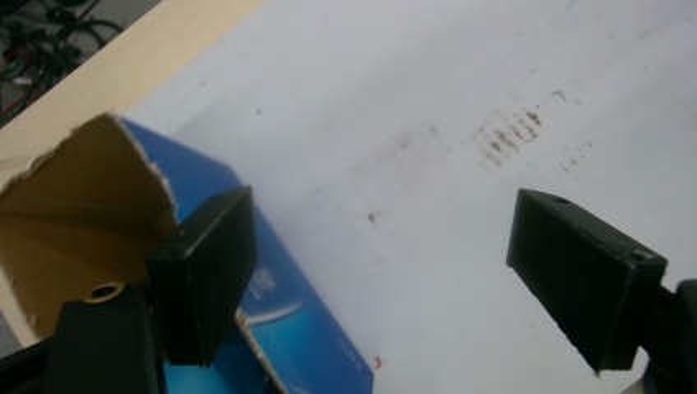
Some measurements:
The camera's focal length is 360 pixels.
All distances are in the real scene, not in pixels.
Prompt: Distance from the spot at pixel (461, 352) to the spot at pixel (304, 164)?
Response: 228 mm.

Prompt: Can the camera see the blue box right now? Yes or no?
Response: Yes.

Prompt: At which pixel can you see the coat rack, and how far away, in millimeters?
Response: This photo doesn't show any coat rack.

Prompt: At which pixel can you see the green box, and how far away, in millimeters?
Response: No green box in view, so I can't say.

Prompt: Where along the depth axis is the spot at pixel (253, 61), counting from the camera?
Response: 367 mm.

